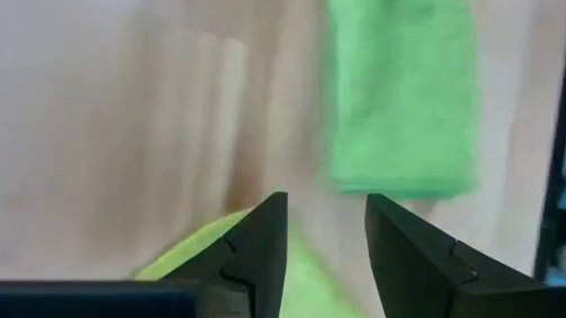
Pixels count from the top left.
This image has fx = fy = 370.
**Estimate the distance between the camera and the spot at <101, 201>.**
11.2 centimeters

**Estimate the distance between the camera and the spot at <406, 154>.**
15.9 centimeters

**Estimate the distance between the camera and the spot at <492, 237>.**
21.4 centimeters

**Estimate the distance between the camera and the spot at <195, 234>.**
12.6 centimeters

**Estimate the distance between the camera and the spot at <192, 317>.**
3.6 centimeters

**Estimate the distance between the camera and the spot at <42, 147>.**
10.4 centimeters

